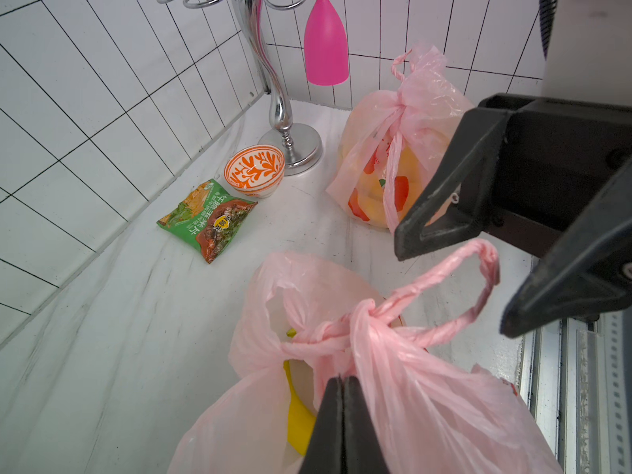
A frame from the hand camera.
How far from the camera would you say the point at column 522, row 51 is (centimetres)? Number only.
46
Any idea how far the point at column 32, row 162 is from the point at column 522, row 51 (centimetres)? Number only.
86
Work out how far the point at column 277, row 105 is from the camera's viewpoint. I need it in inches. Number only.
21
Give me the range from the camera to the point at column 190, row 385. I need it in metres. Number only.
0.36
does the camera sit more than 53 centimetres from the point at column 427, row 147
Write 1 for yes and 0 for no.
0
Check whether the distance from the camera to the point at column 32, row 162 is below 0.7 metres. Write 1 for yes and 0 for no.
1
